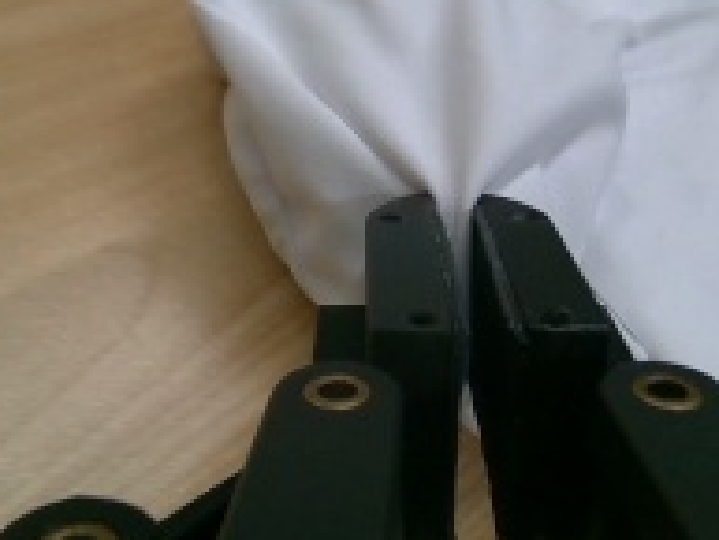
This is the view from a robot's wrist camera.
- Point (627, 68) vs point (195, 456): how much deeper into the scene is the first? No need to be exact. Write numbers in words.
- seventy-three millimetres
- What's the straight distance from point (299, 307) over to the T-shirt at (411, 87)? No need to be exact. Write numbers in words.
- forty-two millimetres
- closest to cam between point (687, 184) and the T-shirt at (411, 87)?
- the T-shirt at (411, 87)
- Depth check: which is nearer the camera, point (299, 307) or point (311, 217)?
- point (311, 217)
